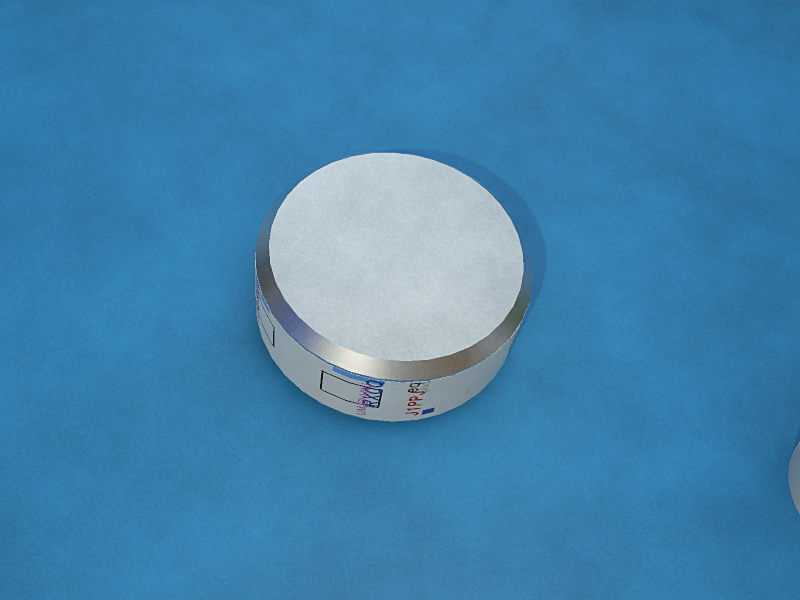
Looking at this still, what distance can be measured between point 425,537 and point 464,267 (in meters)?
0.08

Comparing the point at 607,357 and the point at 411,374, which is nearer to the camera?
the point at 411,374

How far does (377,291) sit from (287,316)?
27mm

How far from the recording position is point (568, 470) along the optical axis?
11.23 inches

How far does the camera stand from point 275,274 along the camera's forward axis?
0.27m

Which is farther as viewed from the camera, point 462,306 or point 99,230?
point 99,230

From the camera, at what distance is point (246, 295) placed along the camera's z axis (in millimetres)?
306

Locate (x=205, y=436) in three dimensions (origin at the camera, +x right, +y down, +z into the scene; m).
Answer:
(-0.058, 0.041, 0.277)

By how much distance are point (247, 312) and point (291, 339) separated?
0.138 feet

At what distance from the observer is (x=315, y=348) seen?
0.856ft

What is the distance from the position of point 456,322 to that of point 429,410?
0.099 feet

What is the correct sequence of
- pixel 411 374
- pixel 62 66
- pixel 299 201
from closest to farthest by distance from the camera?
1. pixel 411 374
2. pixel 299 201
3. pixel 62 66

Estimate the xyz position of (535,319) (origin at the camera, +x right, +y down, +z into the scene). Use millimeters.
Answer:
(46, 7, 314)

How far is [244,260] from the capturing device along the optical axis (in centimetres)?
31.3

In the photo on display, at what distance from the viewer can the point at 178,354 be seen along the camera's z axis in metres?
0.29

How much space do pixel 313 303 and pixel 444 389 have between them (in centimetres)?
4.5

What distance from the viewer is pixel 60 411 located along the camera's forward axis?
276 mm

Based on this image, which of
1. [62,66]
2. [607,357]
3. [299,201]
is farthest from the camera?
[62,66]

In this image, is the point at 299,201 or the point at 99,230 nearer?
the point at 299,201

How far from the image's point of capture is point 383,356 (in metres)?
0.26

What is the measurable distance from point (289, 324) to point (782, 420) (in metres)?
0.17

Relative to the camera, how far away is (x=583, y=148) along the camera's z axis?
361mm

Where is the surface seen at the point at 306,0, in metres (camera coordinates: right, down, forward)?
(-0.039, -0.125, 0.388)
